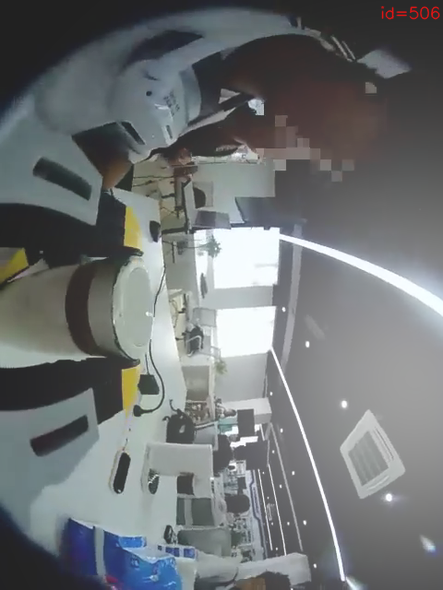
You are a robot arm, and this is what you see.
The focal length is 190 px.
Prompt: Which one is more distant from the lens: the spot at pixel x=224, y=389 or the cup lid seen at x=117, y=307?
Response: the spot at pixel x=224, y=389

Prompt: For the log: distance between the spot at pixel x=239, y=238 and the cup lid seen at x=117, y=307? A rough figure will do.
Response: about 16 feet

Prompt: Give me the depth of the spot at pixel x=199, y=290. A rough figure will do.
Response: about 9 feet

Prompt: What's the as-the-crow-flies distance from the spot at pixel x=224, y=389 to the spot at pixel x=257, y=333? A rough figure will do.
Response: about 7 feet

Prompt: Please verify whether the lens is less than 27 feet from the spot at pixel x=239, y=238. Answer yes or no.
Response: yes

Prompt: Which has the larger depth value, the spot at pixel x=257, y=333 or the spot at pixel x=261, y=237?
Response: the spot at pixel x=257, y=333

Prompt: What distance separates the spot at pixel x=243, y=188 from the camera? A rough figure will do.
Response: about 12 feet

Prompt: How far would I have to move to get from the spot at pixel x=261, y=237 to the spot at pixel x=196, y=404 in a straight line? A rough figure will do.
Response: about 14 feet

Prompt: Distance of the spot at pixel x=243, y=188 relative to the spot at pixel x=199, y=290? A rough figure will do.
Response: about 9 feet

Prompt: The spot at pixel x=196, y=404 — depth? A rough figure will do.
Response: about 12 feet

